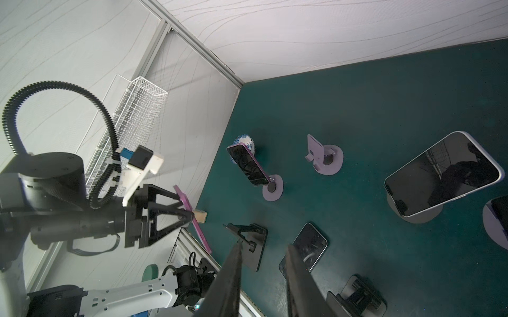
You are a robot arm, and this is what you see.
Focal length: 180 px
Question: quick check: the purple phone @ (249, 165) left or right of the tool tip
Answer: Left, judging by the image.

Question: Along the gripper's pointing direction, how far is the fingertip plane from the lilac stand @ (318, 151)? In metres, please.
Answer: 0.341 metres.

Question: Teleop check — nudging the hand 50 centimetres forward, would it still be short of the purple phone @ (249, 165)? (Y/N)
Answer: N

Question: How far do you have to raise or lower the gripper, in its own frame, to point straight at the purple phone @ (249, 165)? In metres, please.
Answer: The gripper should go 0.164 metres down.

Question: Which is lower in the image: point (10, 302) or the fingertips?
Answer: Point (10, 302) is lower in the image.

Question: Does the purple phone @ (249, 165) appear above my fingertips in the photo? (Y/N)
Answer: Y.

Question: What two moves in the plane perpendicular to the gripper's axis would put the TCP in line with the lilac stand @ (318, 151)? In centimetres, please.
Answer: It's 14.2 centimetres to the right and 10.4 centimetres down in the gripper's frame.

